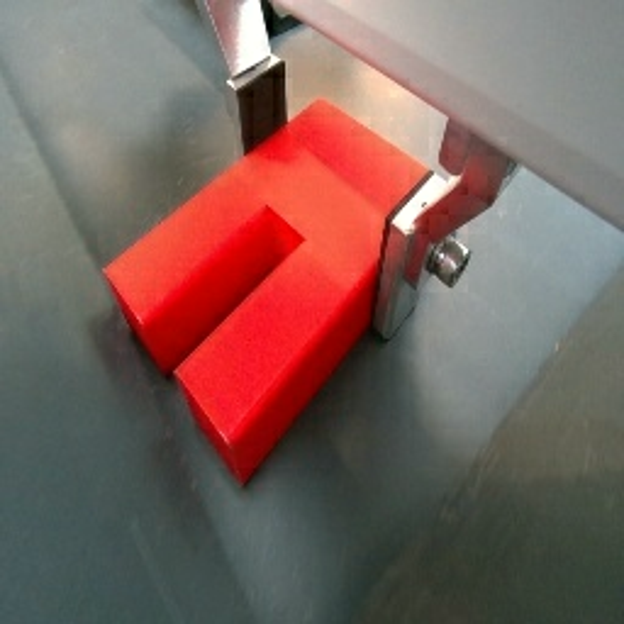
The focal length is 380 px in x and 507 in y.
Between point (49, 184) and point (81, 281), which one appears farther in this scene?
point (49, 184)

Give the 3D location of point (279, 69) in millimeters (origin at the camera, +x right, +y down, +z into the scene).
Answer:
(-10, -71, 148)

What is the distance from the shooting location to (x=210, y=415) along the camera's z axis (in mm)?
105

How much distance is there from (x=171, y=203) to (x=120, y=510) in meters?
0.111

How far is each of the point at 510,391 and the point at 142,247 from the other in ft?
0.422

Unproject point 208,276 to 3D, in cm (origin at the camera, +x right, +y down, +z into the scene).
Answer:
(-3.3, -0.9, 12.9)

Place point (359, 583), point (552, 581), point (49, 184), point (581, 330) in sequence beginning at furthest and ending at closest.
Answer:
1. point (49, 184)
2. point (581, 330)
3. point (359, 583)
4. point (552, 581)

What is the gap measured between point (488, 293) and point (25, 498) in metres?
0.143

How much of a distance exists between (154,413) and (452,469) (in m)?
0.087

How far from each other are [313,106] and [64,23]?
203 millimetres

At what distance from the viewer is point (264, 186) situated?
143mm

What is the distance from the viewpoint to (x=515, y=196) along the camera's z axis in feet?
0.540

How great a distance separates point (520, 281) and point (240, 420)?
111mm

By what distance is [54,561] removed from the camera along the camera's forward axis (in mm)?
69

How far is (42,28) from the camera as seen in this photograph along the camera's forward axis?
250mm

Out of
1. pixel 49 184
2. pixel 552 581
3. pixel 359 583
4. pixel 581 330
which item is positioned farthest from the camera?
pixel 49 184

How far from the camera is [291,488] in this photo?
109 mm

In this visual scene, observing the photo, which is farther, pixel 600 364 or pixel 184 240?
pixel 184 240

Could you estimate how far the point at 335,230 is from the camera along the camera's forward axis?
13.1 cm

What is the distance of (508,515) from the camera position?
8.3 centimetres

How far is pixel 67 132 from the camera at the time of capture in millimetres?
195

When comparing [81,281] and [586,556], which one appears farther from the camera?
[81,281]

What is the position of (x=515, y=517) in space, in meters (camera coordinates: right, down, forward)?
(0.045, 0.033, 0.081)
